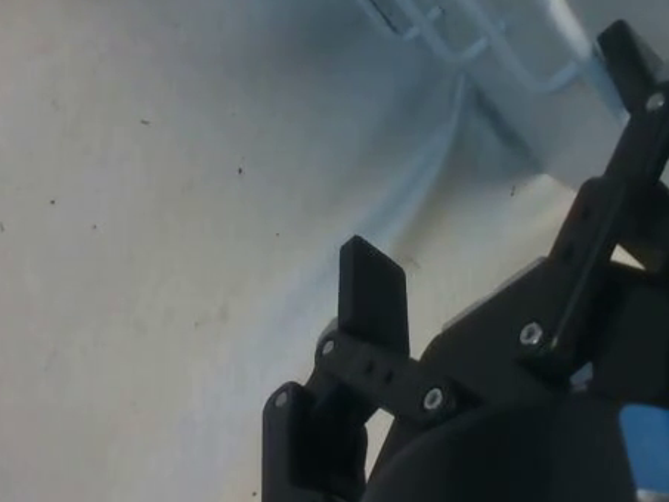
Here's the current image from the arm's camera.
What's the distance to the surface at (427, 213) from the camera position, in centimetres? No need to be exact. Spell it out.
fifty-five centimetres
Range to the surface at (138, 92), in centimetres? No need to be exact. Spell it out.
forty-eight centimetres
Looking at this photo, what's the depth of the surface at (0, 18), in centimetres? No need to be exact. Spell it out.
forty-five centimetres
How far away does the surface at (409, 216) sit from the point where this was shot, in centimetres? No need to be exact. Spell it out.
fifty-four centimetres
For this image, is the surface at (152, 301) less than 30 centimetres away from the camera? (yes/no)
no
